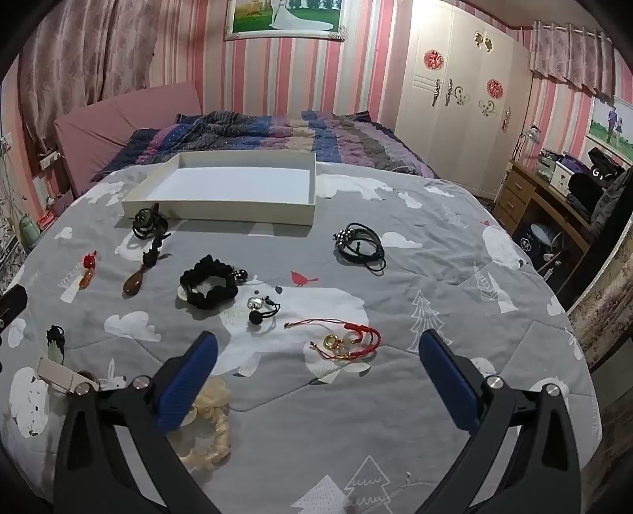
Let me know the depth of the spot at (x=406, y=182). Its depth is about 52.0 centimetres.
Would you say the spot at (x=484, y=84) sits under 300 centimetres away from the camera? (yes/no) Yes.
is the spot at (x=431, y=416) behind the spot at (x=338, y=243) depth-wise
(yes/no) No.
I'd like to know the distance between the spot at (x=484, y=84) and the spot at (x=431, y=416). 288.8 centimetres
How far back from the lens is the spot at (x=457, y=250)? Maybe 34.4 centimetres.
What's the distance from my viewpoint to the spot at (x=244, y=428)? Around 14.9 centimetres.
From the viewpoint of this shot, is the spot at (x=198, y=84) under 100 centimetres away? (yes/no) No.
